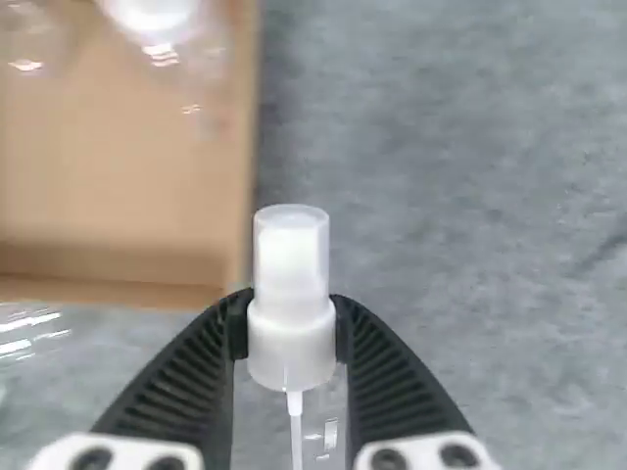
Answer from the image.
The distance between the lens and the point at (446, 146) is 263 millimetres.
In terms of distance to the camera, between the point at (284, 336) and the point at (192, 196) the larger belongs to the point at (192, 196).
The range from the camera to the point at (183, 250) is 251 millimetres.
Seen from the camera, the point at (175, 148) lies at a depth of 246 millimetres.
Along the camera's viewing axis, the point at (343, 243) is 261 millimetres out.
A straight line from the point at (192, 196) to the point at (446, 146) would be 151 millimetres long.
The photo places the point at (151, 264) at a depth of 250 millimetres.
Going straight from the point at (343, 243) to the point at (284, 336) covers 149 millimetres.
